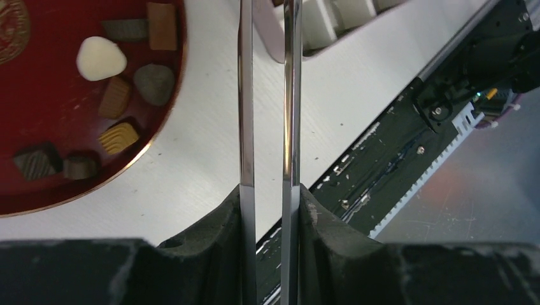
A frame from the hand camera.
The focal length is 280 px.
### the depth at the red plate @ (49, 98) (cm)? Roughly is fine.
23 cm.

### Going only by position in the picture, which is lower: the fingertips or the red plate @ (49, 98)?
In the picture, the fingertips appear lower than the red plate @ (49, 98).

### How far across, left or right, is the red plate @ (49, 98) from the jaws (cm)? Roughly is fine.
18 cm to the left, more or less.

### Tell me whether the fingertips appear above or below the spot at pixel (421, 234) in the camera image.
In the camera image, the fingertips are above the spot at pixel (421, 234).

